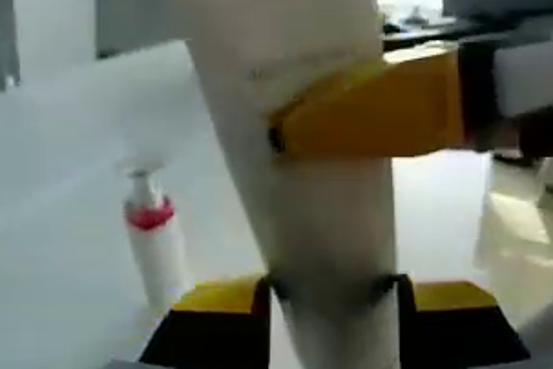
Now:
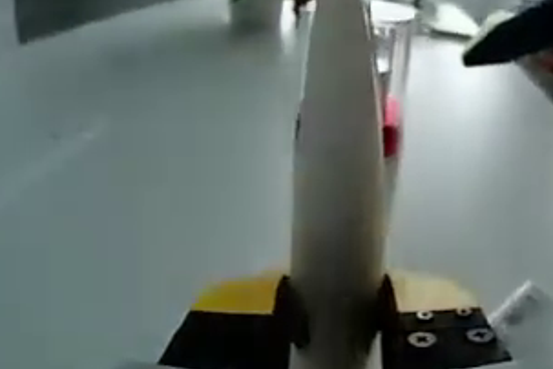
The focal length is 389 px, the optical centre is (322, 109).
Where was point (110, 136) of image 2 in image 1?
[123, 161]
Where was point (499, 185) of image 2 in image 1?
hidden
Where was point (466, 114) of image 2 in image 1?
hidden
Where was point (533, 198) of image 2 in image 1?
hidden
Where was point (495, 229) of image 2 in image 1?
hidden
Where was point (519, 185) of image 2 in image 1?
hidden
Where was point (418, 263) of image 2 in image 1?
hidden
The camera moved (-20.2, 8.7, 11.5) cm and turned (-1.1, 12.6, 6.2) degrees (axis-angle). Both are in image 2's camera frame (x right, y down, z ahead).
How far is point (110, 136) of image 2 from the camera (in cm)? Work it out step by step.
In image 1: (123, 161)
Lens distortion: too large to triangulate
Estimated depth ≈ 37.4 cm
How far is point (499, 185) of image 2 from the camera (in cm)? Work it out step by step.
In image 1: hidden, so can't triangulate
Estimated depth ≈ 32.7 cm
